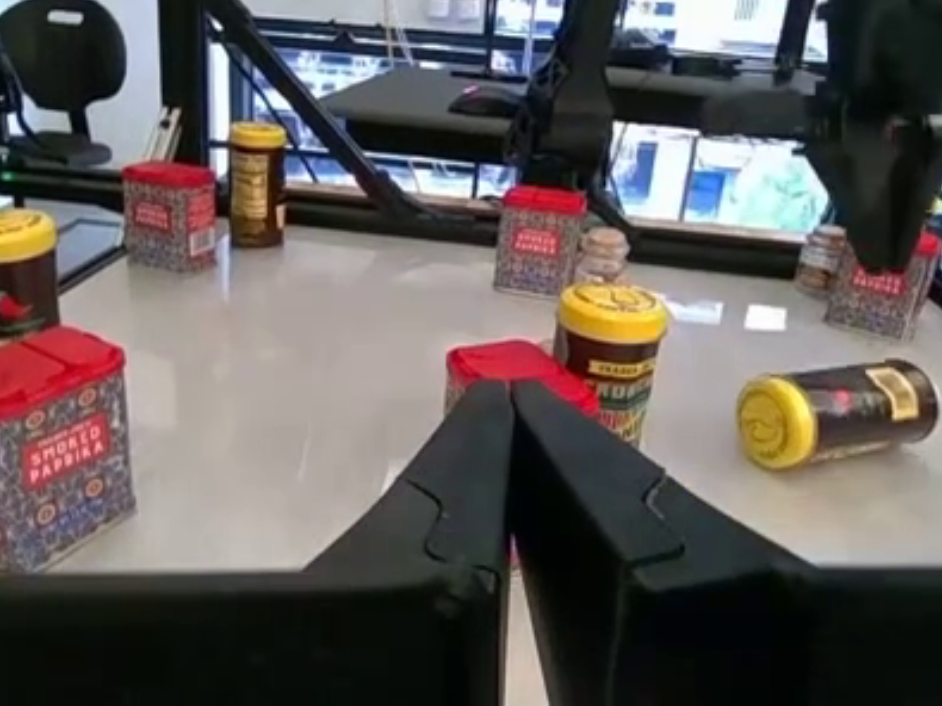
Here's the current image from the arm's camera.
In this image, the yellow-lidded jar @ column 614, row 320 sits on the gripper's right.
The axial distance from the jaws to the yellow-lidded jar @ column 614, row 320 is 0.22 meters.
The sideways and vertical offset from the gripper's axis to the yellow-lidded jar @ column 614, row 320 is 0.07 meters right and 0.08 meters down.
